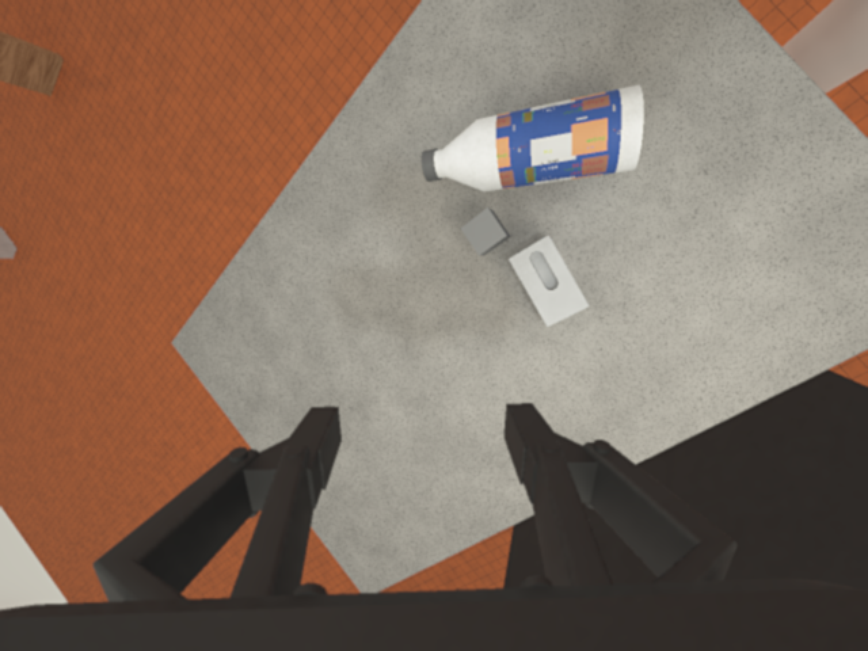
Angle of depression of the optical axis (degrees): 68
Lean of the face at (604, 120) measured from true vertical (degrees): 85
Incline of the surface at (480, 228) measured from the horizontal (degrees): 0
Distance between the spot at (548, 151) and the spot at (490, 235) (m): 0.090
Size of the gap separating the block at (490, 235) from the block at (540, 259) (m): 0.020
